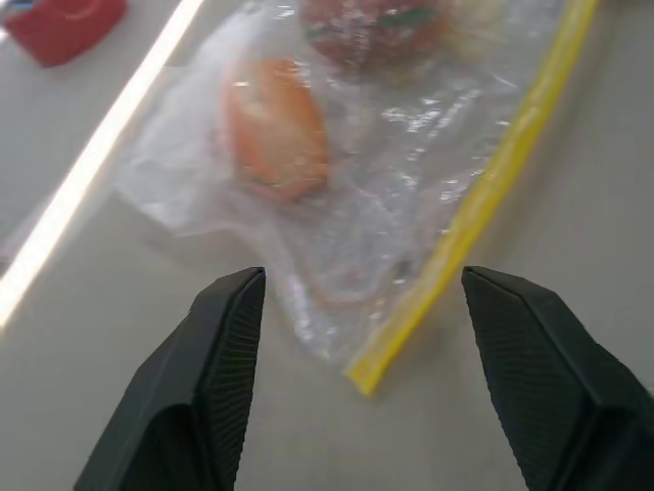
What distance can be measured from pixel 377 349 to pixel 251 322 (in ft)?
0.164

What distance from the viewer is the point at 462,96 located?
0.537 ft

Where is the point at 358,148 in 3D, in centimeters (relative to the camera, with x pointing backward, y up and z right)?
(-16.9, 4.1, 1.3)

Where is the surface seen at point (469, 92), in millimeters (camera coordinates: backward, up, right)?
(-164, 63, 57)

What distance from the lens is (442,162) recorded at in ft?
0.497

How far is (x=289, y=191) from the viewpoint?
168mm

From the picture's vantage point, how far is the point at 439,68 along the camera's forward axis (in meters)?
0.177

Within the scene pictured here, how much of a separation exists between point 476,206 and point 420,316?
0.142ft

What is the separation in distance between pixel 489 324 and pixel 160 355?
0.066 metres

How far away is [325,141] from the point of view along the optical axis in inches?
6.76

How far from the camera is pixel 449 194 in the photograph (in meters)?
0.143

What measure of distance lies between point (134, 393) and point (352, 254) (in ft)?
0.312

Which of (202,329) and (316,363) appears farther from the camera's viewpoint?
(316,363)

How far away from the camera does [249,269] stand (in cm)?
9.5

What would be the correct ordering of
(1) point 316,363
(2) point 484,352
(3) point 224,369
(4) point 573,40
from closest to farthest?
(3) point 224,369 → (2) point 484,352 → (1) point 316,363 → (4) point 573,40

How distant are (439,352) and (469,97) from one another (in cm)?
10.5

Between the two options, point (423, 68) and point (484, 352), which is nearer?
point (484, 352)

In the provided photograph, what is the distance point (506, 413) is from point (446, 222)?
7.1 centimetres

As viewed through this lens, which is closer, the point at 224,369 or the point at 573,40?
the point at 224,369

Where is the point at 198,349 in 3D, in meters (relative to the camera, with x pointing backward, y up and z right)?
(-0.064, -0.016, -0.020)

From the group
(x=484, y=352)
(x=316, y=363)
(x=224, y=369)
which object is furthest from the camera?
(x=316, y=363)

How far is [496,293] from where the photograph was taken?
85mm

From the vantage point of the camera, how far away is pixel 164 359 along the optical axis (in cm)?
6.3
